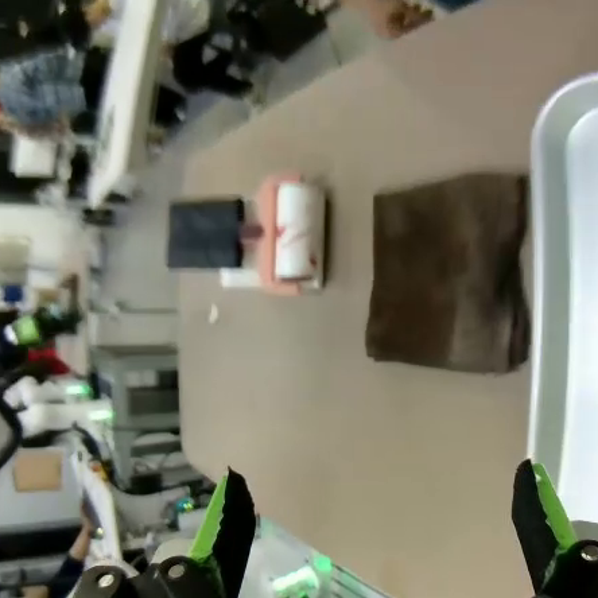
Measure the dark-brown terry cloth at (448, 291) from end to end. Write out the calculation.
Physical size ≈ 16.0 cm
Edges: (448, 179), (448, 368)
Size in pixels = 368 - 179 = 189 px
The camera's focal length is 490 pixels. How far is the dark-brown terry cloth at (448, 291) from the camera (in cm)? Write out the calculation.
Depth = focal length · physical size / size in pixels = 490 · 16.0 / 189 = 41.5 cm
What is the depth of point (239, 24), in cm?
221.9
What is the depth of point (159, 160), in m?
3.788
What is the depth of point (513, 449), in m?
0.370
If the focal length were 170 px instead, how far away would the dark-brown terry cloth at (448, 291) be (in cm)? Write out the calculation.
Depth = focal length · physical size / size in pixels = 170 · 16.0 / 189 = 14.4 cm
